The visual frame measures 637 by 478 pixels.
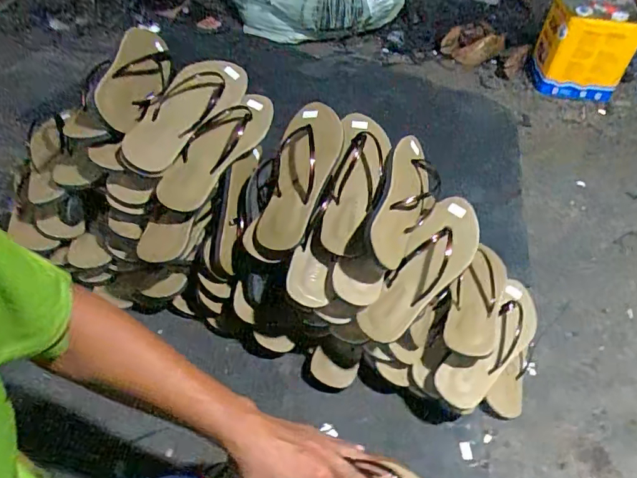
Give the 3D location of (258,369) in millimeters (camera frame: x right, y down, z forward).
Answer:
(-96, 209, 760)

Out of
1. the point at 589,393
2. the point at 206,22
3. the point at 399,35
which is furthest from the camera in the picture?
the point at 399,35

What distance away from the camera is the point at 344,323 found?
0.686 meters

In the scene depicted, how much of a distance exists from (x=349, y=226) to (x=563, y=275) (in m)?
0.604

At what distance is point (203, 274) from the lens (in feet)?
2.426

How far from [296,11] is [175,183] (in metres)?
0.858

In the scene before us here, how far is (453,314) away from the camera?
0.740 metres

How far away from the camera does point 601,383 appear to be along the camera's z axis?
0.837 metres

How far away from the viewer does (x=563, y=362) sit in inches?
33.61

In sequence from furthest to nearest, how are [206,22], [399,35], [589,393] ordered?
[399,35], [206,22], [589,393]

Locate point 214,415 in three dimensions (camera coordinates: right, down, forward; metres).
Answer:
(-0.099, 0.168, 0.450)

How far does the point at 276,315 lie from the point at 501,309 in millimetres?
351

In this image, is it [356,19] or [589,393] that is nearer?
[589,393]

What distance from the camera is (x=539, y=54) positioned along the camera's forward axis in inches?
56.06

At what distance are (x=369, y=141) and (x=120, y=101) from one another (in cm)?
39.3

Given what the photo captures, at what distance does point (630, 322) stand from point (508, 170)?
0.425 metres

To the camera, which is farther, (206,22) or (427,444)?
(206,22)

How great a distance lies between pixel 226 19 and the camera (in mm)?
1340

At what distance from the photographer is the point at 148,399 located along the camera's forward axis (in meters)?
0.447

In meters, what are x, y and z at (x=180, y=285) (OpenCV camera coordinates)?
(-0.221, 0.074, 0.758)

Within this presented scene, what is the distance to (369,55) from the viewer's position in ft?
5.186

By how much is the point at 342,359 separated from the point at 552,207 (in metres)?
0.725

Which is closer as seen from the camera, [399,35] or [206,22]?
[206,22]
